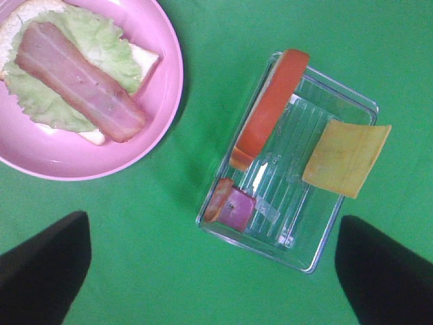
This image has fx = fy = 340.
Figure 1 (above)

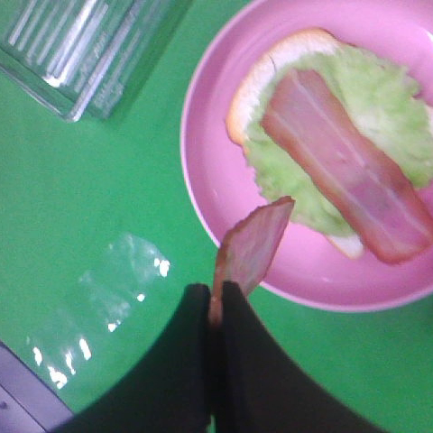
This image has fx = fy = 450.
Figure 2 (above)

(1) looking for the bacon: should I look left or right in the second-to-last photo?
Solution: left
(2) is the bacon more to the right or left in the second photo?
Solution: right
